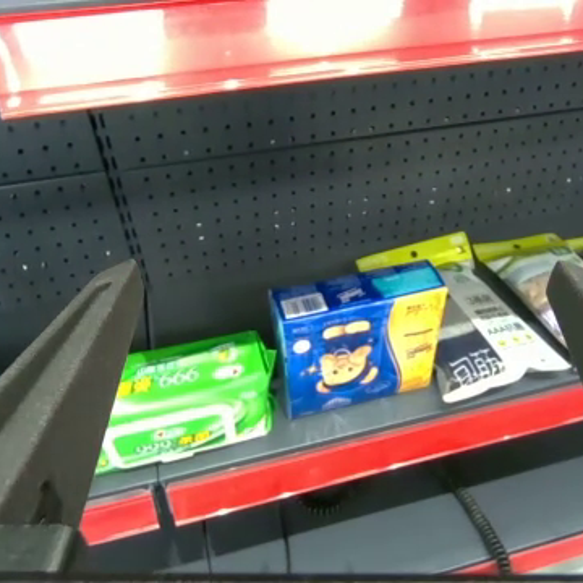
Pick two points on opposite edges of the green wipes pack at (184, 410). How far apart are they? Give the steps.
Real size ≈ 10.1 cm
Edges: (172, 348), (193, 452)
Size in pixels = √((193 − 172)² + (452 − 348)²) = 106 px
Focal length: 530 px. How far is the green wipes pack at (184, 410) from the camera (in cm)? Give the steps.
Distance from the camera = focal length × real size / size in pixels = 530 × 10.1 / 106 = 50.5 cm
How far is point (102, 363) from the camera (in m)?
0.11
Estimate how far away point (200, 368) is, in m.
0.48
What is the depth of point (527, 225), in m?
0.75
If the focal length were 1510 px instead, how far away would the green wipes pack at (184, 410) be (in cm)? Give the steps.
Distance from the camera = focal length × real size / size in pixels = 1510 × 10.1 / 106 = 143.9 cm
